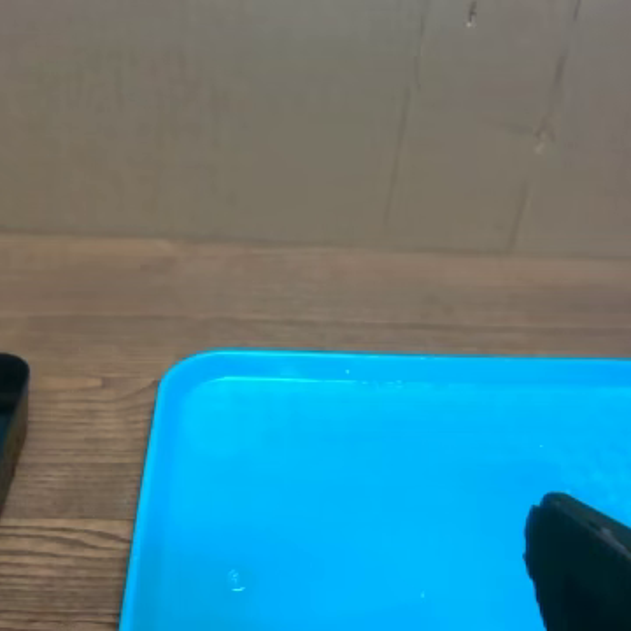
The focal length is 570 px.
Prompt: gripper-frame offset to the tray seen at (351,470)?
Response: right 5.7 centimeters, then down 15.5 centimeters, then forward 18.9 centimeters

